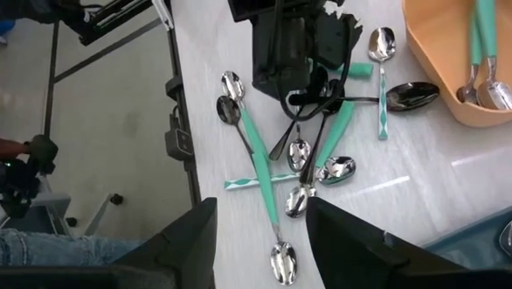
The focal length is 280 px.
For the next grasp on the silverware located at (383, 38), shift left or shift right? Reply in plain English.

Easy: right.

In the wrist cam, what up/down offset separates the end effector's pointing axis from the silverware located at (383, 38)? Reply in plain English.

Approximately 3.1 in up.

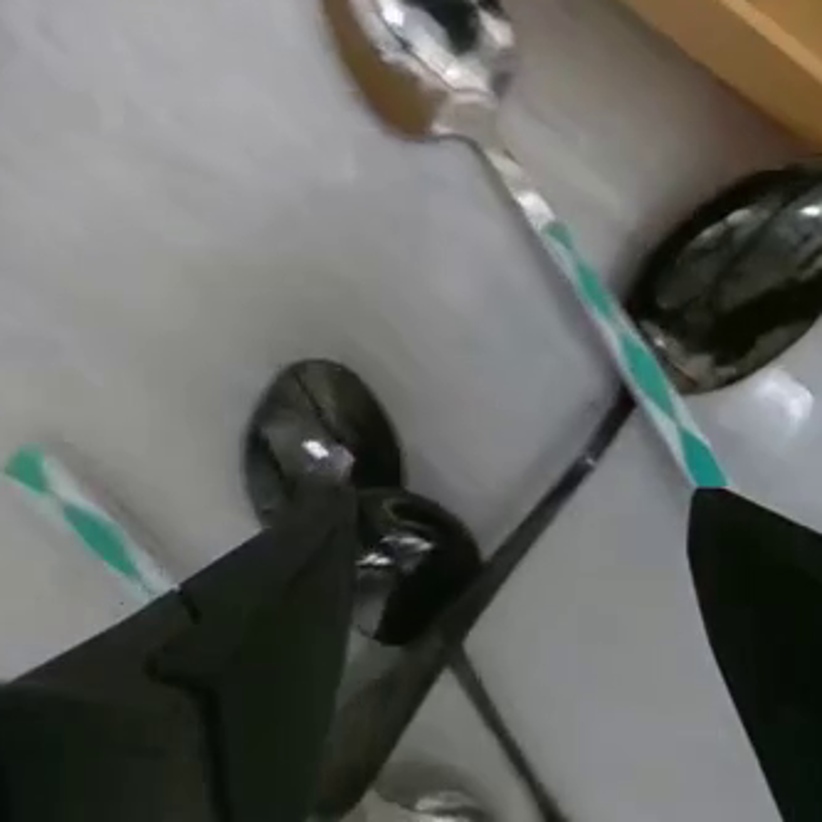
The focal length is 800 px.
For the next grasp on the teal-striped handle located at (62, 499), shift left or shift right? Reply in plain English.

Easy: left.

